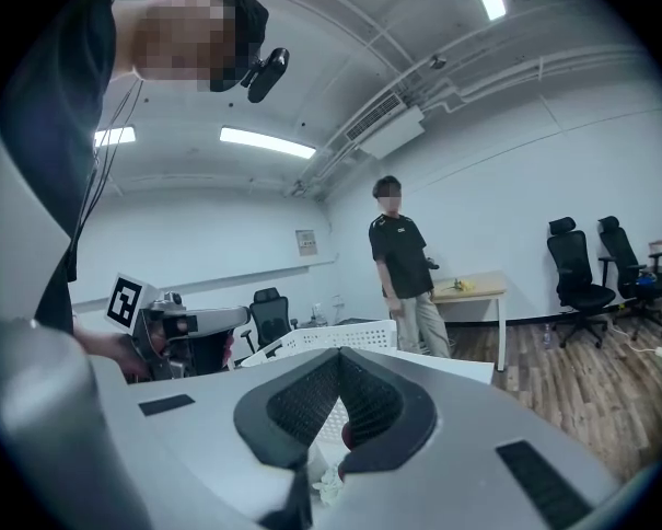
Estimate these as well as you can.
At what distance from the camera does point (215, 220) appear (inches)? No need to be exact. About 96 inches
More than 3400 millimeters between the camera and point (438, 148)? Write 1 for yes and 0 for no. 0
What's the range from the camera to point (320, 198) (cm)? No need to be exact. About 382 centimeters
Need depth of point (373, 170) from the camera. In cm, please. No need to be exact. About 271 centimeters
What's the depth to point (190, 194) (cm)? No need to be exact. About 222 centimeters
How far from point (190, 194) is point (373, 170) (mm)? About 3205 millimeters
